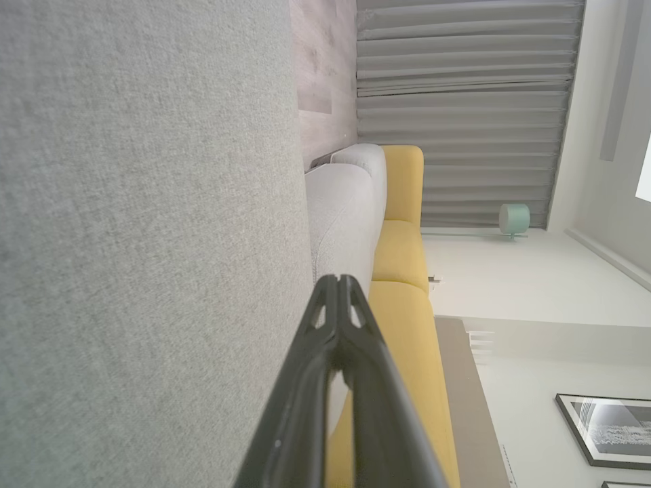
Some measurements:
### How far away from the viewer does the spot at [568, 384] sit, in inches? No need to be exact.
around 70 in

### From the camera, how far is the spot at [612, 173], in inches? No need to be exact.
around 114 in

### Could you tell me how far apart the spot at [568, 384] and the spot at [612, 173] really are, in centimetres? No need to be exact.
around 221 cm

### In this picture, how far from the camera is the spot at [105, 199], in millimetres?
around 124 mm

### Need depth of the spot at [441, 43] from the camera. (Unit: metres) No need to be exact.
around 3.18 m

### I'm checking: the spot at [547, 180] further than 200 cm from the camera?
yes

